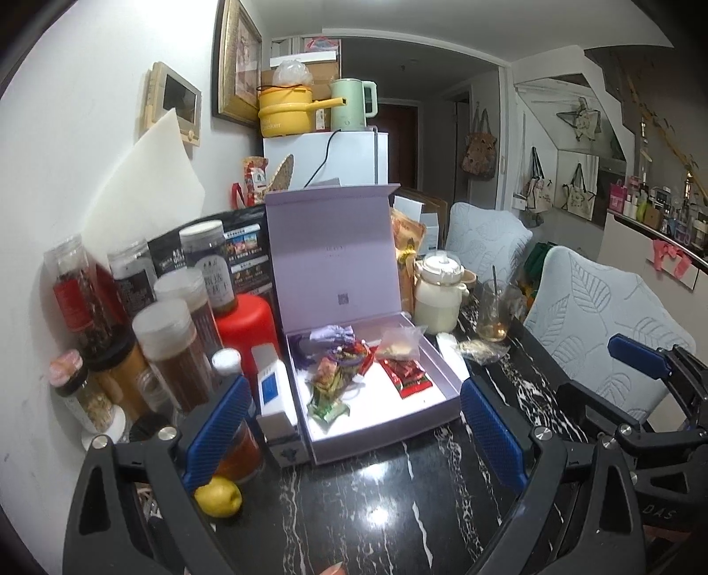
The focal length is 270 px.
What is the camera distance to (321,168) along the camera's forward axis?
100.3 centimetres

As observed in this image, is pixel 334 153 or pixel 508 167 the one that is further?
pixel 508 167

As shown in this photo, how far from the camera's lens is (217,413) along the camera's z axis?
0.082 meters

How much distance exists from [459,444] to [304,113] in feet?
3.730

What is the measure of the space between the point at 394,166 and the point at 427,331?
3718 mm

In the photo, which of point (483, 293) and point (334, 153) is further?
point (334, 153)

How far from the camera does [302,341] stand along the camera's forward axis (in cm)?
45.4

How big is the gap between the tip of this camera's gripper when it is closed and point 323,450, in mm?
222

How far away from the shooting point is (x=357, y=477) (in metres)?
0.286

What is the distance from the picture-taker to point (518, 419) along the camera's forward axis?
0.245ft

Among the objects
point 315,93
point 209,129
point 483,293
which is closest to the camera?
point 483,293

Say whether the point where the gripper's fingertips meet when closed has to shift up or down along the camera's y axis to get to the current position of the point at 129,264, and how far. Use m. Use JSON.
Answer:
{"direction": "up", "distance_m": 0.075}

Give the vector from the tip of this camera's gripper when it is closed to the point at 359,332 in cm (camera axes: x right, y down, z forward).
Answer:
(1.3, 2.7, 37.2)

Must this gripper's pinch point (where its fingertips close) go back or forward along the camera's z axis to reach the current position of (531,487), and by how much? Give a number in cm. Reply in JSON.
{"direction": "back", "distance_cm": 8.5}

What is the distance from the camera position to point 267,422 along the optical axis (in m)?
0.245

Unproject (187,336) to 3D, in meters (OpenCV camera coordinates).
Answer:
(-0.143, 0.032, 0.204)

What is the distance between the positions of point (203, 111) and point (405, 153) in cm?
360.5

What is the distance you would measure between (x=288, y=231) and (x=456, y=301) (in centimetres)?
33.3

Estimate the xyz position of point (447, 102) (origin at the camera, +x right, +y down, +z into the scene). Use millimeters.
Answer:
(1185, -2451, 2576)

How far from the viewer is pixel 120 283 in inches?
9.20

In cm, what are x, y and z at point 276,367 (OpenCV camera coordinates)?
(-10.0, 9.0, 34.2)

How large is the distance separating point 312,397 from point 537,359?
446mm

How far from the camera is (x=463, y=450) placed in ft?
1.014

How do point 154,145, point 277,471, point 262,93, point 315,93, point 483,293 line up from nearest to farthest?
1. point 277,471
2. point 154,145
3. point 483,293
4. point 262,93
5. point 315,93

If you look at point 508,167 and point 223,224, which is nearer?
point 223,224

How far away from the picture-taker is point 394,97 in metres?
3.011

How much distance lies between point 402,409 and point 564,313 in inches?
17.25
